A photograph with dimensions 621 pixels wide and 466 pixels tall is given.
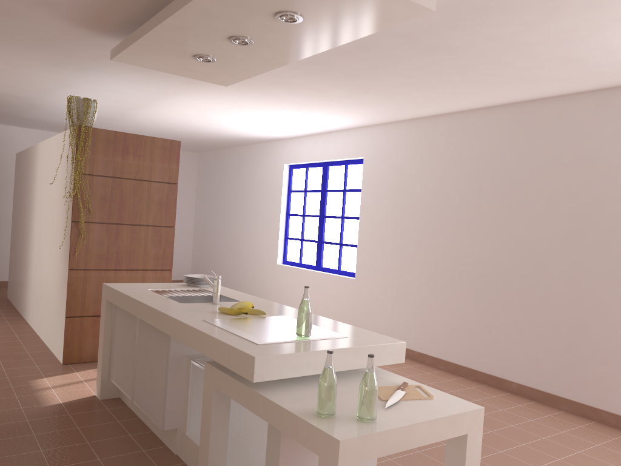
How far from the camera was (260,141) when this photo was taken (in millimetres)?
8029

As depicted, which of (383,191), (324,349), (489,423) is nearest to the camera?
(324,349)

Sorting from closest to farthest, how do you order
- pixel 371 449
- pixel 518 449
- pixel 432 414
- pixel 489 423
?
pixel 371 449 < pixel 432 414 < pixel 518 449 < pixel 489 423

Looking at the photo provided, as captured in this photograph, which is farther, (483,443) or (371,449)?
(483,443)

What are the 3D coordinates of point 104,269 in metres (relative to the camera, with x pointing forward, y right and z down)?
(4.66, -1.79, 0.32)

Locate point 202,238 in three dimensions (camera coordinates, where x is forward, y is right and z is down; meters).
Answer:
(9.81, -1.97, 0.11)

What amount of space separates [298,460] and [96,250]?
308 cm

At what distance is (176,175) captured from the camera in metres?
4.97

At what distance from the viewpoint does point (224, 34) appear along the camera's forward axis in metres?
3.06

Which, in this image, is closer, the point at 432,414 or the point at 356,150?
the point at 432,414

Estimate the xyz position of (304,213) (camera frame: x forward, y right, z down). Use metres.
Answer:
(7.40, -0.08, -0.26)

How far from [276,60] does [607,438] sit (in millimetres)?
3379

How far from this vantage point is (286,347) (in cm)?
225

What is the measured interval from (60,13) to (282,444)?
2846 mm

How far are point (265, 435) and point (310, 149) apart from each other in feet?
17.5

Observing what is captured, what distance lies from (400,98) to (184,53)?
2.12m

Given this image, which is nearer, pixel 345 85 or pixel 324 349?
pixel 324 349

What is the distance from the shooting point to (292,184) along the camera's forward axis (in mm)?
7715

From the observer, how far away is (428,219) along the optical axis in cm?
545

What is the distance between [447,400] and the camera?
2189 millimetres

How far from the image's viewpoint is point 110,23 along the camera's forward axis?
342 cm

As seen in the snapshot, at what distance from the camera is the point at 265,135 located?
294 inches

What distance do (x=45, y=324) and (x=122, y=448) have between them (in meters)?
2.65
